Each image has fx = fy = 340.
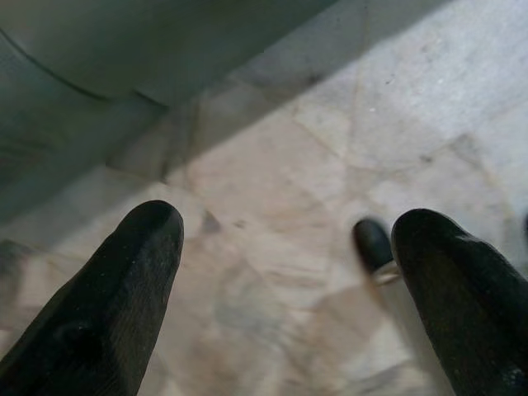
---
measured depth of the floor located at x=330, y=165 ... 69cm.
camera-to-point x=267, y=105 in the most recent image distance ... 71cm.
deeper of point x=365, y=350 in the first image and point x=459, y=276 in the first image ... Point x=365, y=350 in the first image.
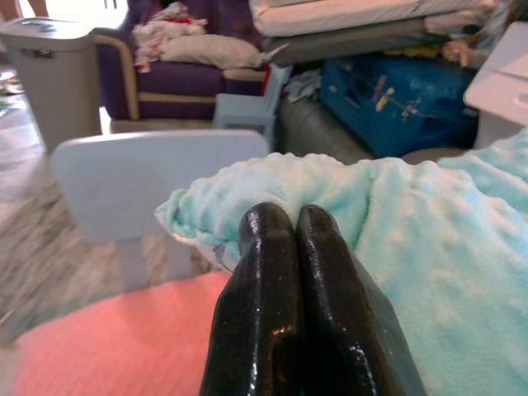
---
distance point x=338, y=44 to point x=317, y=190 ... 103cm.
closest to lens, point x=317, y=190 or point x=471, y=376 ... Point x=471, y=376.
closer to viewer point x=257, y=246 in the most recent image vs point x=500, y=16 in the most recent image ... Point x=257, y=246 in the most recent image.
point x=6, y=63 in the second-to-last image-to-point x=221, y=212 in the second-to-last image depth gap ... 38cm.
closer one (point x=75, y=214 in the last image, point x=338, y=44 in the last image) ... Point x=75, y=214 in the last image.
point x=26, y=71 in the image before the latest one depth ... 37cm.
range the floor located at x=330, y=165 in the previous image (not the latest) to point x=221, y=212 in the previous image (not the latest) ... 26cm.
